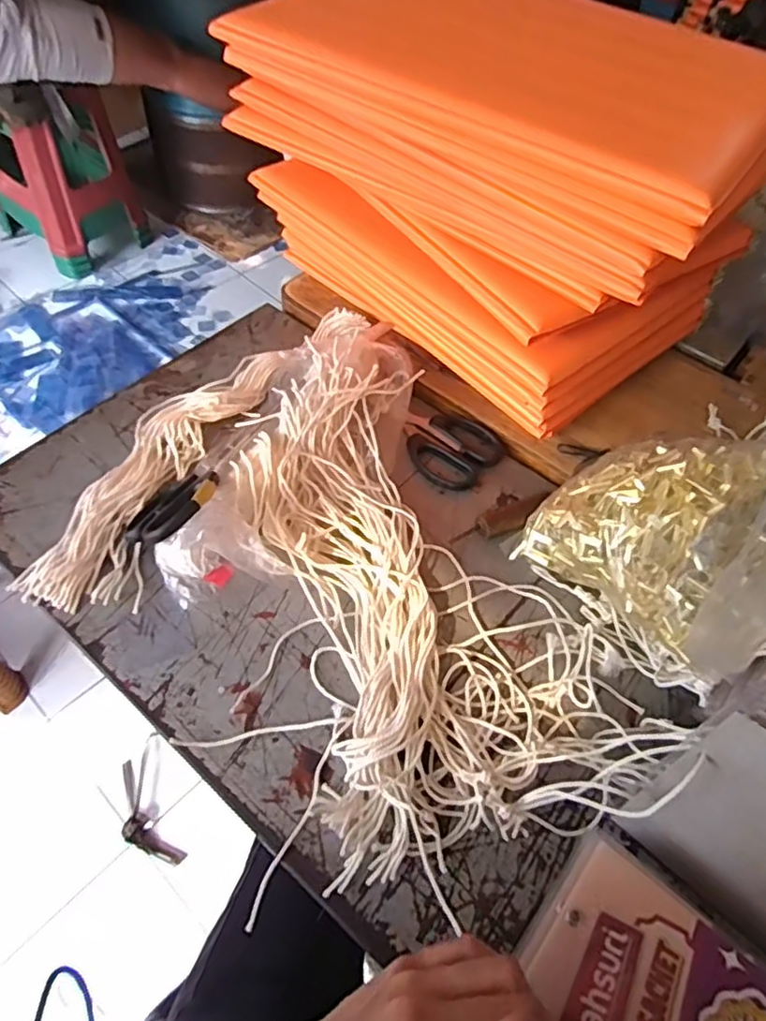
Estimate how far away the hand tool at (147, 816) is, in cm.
116.7
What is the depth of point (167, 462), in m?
0.51
